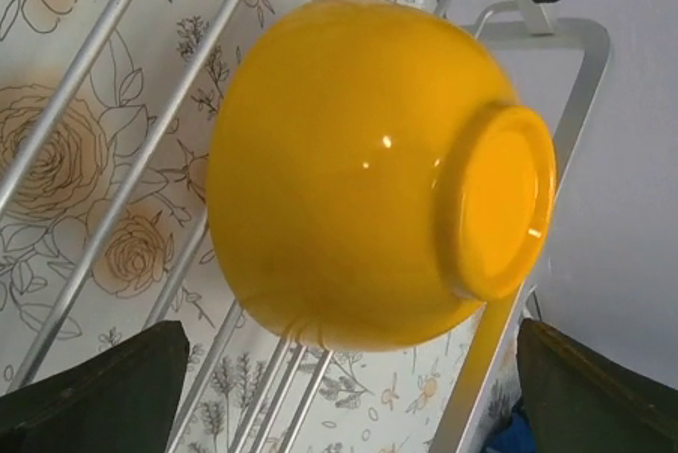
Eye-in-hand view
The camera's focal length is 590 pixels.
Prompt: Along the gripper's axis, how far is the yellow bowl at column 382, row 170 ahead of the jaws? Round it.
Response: 2 cm

